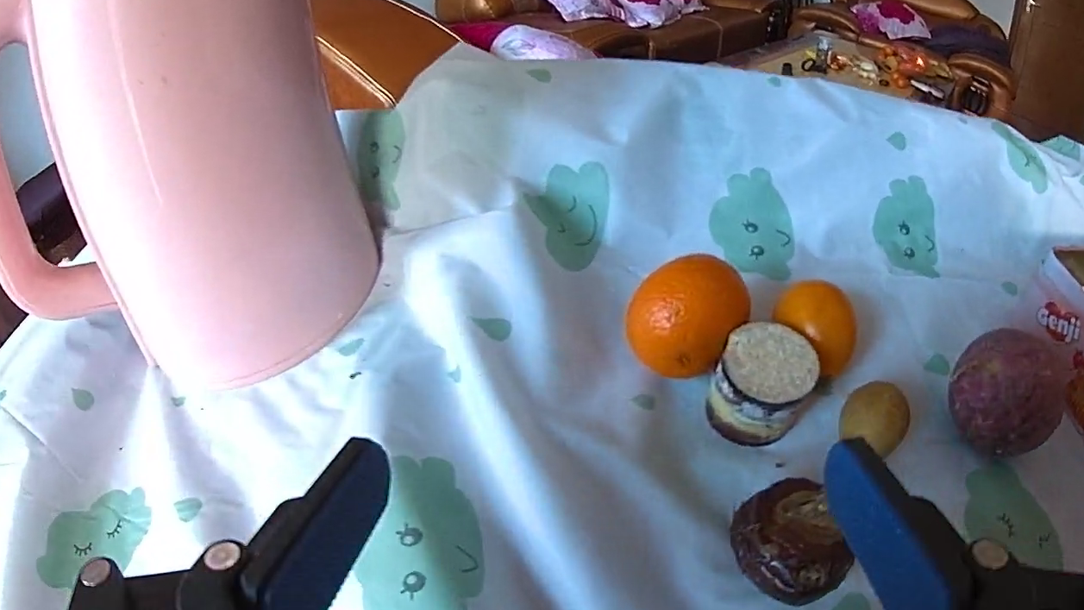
Moving the center of a region of interest from the pink kettle over to the dark brown fruit @ (790,545), is the horizontal move to the right or left?
Right.
Pushing the purple round fruit @ (1005,393) in a straight line until it touches the pink kettle: which way does the purple round fruit @ (1005,393) travel in the camera's view, right or left?
Left.
If a robot sorting these two by position mixed up its rule and ordered them right-to-left instead of left-to-right, which comes first, the dark brown fruit @ (790,545) or the purple round fruit @ (1005,393)?
The purple round fruit.
